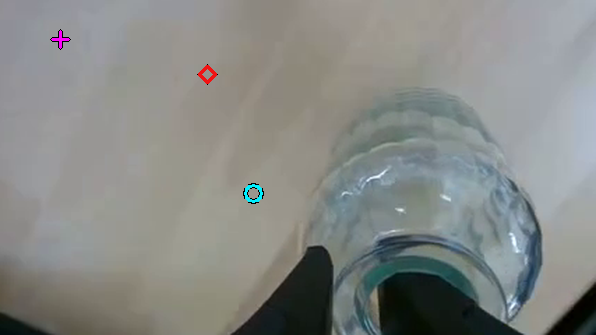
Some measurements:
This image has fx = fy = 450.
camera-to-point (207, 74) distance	17.3 cm
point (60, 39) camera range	16.5 cm
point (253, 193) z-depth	19.1 cm
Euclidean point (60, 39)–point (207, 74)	5.3 cm
